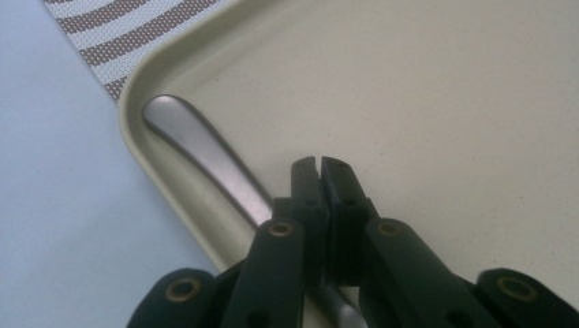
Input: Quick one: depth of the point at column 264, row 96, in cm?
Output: roughly 12.9 centimeters
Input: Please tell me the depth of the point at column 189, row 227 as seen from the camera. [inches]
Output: roughly 3.9 inches
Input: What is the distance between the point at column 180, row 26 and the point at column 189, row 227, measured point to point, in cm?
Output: roughly 10.0 centimeters
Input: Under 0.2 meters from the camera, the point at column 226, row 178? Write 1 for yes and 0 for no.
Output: 1
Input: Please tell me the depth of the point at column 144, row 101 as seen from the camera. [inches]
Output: roughly 4.8 inches
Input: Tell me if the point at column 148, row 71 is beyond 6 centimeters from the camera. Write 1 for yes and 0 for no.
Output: 1
